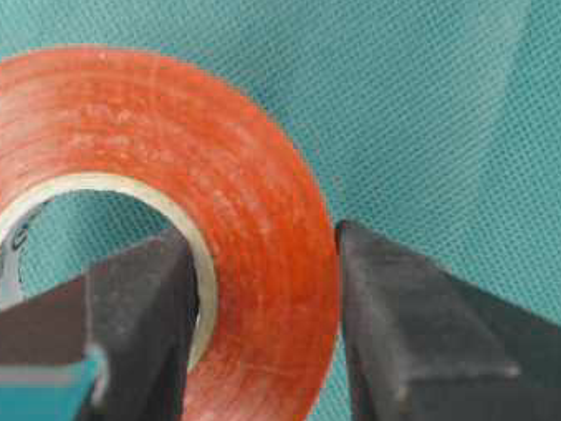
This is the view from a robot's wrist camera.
[request] Tell me the distance between the camera and point (197, 211).
[reply] 5.9 inches
[request] Given point (249, 48) and point (237, 302), return the one closer to the camera.
[reply] point (237, 302)
[request] Point (396, 125) — depth?
[reply] 8.4 inches
[request] closer one? point (497, 231) / point (37, 174)
[reply] point (37, 174)
[request] Given 6.1 inches, is point (462, 0) nearer the camera than that? Yes or no?
[reply] no
